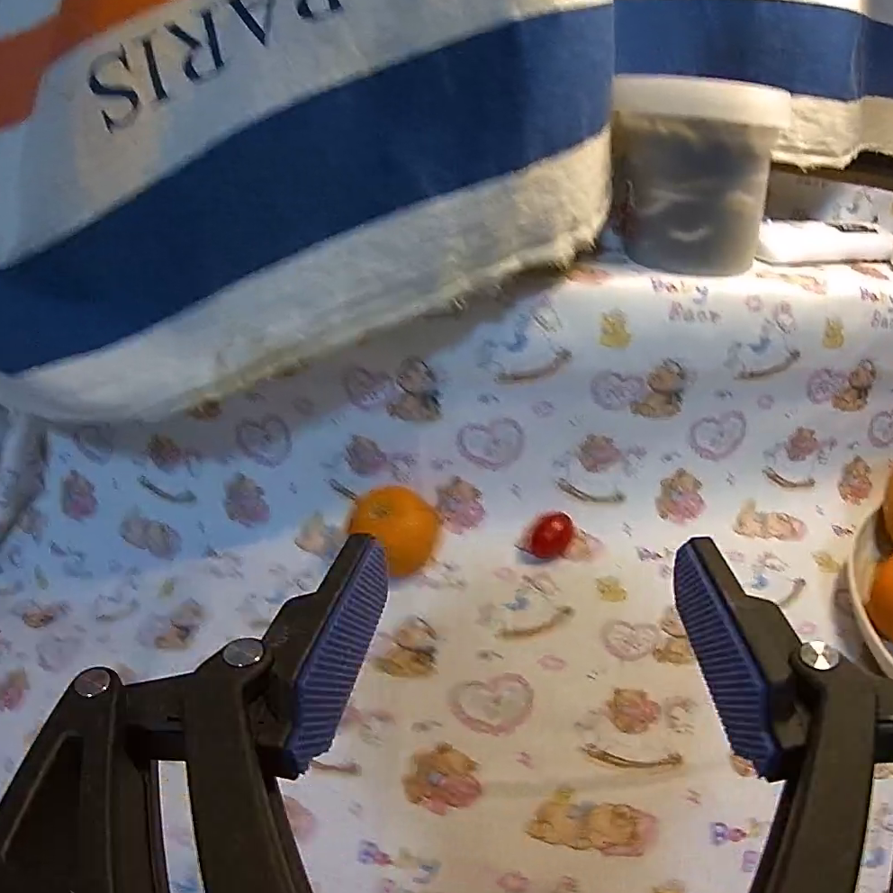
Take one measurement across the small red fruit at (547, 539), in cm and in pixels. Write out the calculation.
True span ≈ 3.0 cm
Endpoints: (533, 557), (568, 516)
Span in pixels = √((568 − 533)² + (557 − 516)²) = 54 px
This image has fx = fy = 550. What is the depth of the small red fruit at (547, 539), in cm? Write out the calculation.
Distance = focal length × true span ÷ span in pixels = 550 × 3.0 ÷ 54 = 30.6 cm
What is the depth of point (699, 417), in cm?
30.7
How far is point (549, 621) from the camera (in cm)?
26.1
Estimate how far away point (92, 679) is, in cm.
6.0
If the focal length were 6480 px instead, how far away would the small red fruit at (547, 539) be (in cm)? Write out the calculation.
Distance = focal length × true span ÷ span in pixels = 6480 × 3.0 ÷ 54 = 360.0 cm
